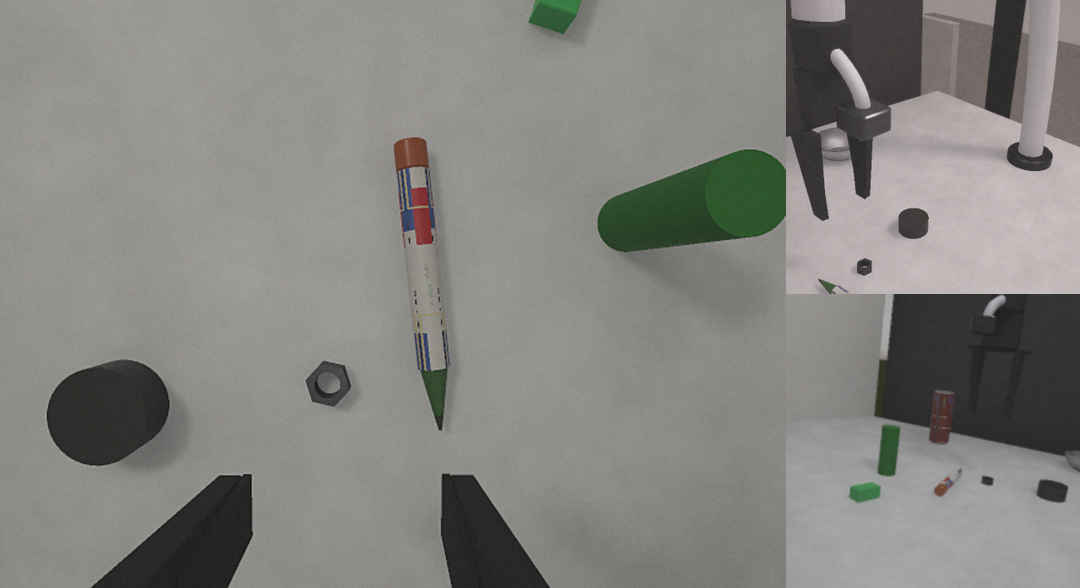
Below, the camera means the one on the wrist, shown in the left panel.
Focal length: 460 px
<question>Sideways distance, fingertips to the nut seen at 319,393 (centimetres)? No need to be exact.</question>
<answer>Left 2 cm.</answer>
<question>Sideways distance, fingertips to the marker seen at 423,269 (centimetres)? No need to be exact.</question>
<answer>Right 3 cm.</answer>
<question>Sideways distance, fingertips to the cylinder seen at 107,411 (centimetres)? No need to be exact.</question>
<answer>Left 12 cm.</answer>
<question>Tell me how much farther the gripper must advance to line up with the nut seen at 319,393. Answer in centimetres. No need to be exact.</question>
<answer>About 10 cm.</answer>
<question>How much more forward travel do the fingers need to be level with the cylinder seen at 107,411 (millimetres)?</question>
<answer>About 89 mm.</answer>
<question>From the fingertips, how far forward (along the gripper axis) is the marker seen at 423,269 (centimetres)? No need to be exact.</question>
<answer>About 10 cm.</answer>
